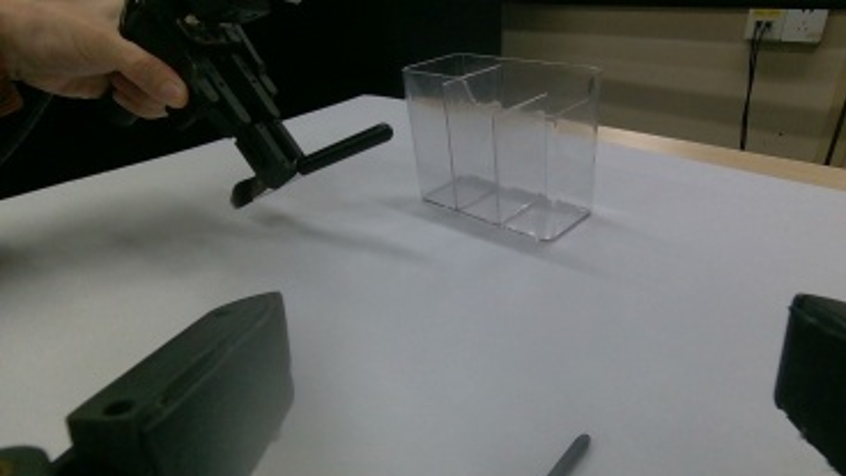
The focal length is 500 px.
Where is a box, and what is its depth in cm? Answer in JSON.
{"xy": [502, 111], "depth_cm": 30.2}
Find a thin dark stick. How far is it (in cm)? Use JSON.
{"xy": [571, 458], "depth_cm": 19.4}
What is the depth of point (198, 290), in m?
0.312
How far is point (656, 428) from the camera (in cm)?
20.4
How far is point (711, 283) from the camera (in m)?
0.283
